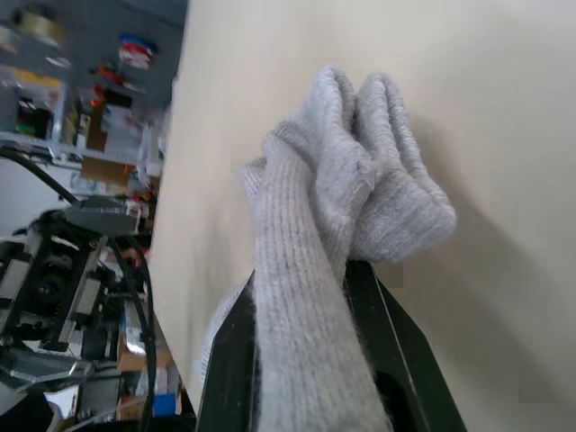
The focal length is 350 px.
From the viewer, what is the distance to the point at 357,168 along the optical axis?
0.066 m

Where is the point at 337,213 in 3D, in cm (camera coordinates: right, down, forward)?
(0.9, 0.0, 6.8)

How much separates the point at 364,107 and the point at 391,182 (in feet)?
0.108

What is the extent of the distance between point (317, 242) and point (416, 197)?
23mm

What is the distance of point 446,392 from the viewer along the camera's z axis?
0.061 metres

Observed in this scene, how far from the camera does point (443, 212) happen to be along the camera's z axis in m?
0.070

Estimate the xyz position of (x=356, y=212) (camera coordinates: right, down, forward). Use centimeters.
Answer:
(1.3, 0.0, 6.8)

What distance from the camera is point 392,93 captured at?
0.097 metres

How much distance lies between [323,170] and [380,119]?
2.6cm

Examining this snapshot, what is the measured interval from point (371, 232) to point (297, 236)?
1.9 centimetres

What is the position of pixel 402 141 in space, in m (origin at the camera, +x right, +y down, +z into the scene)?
(0.028, -0.018, 0.087)

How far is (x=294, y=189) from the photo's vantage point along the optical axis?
6.8 cm

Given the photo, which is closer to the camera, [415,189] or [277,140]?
[415,189]

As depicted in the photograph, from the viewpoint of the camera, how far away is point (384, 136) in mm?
82

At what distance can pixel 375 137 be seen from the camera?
0.083 metres

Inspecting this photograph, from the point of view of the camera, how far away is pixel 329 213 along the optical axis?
0.225 feet

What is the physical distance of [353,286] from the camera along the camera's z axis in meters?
0.066

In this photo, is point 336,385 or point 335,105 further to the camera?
point 335,105
